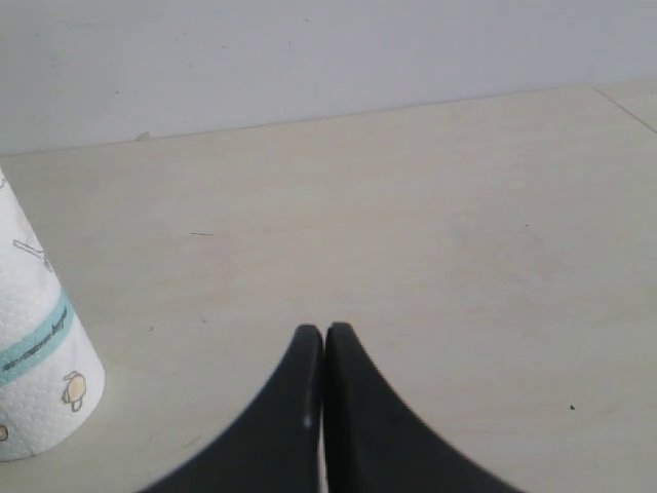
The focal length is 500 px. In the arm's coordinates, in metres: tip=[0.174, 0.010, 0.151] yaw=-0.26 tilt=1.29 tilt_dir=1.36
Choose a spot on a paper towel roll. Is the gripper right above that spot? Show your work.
Paper towel roll: at (51, 369)
Going straight down, the gripper lands: below the picture
Offset right in the picture ≈ -0.174 m
Offset up in the picture ≈ 0.110 m
Picture right, in the arm's axes = (cos(yaw), sin(yaw)) = (cos(-0.26), sin(-0.26)) = (0.966, -0.257)
Picture up, in the arm's axes = (-sin(yaw), cos(yaw)) = (0.257, 0.966)
Move = offset right × picture right + offset up × picture up = -0.174 × (0.966, -0.257) + 0.110 × (0.257, 0.966) = (-0.140, 0.151) m
Goal = tip + move = (0.174, 0.010) + (-0.140, 0.151) = (0.034, 0.161) m
Length of the move = √((-0.140)² + 0.151²) = 0.206 m
Lined up (within 0.02 m)? 0.206 ≥ 0.02, so no
